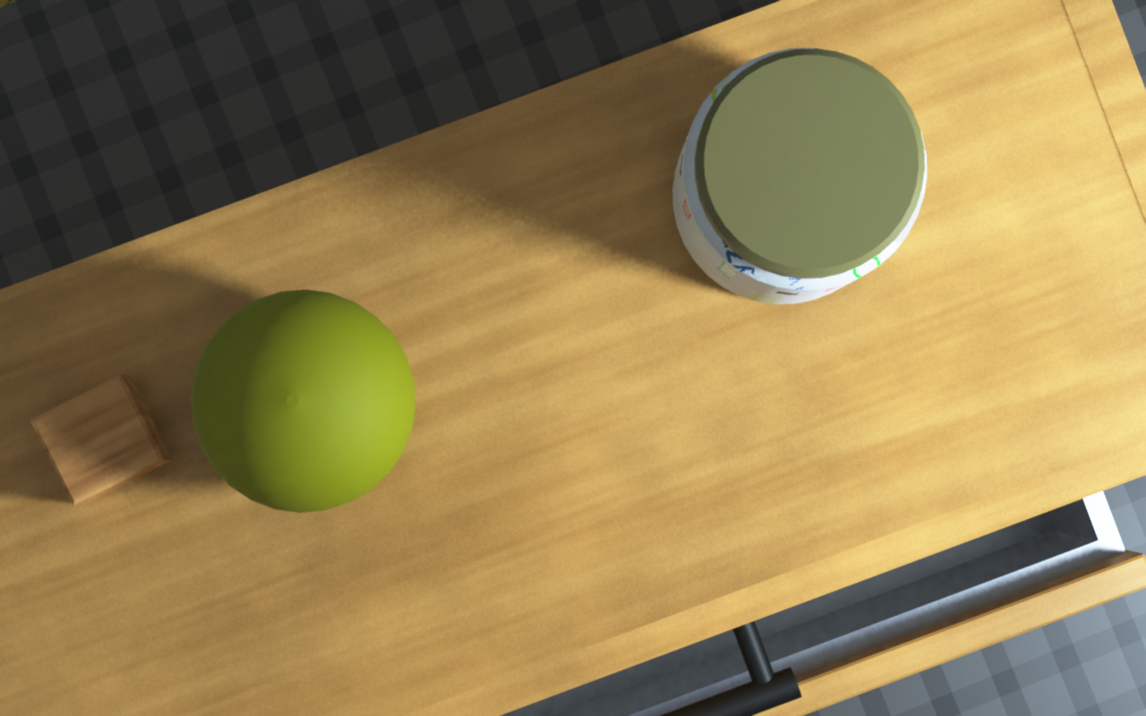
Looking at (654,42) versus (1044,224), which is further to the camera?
(654,42)

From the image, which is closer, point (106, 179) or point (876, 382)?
point (876, 382)

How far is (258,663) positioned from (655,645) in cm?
12.5

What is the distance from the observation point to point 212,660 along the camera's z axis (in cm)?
87.1

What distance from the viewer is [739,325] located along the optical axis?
2.865 ft

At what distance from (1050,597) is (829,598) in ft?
0.492

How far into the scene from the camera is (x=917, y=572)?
3.844ft

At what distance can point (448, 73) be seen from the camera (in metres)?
1.194

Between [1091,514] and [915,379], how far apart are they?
21.9 centimetres

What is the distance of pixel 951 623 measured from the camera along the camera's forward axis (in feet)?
3.434

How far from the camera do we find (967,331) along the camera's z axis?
34.38 inches

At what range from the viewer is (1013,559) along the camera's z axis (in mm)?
1110

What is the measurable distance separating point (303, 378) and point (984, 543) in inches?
17.63

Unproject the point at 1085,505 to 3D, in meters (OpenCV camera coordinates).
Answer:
(0.195, 0.056, 1.066)

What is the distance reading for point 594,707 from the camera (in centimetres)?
114.0

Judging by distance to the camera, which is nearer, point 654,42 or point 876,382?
point 876,382

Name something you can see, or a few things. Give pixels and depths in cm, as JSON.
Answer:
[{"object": "block", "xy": [101, 439], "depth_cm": 85.2}]

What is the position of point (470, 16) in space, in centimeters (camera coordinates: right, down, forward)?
(-4.4, -14.5, 119.5)
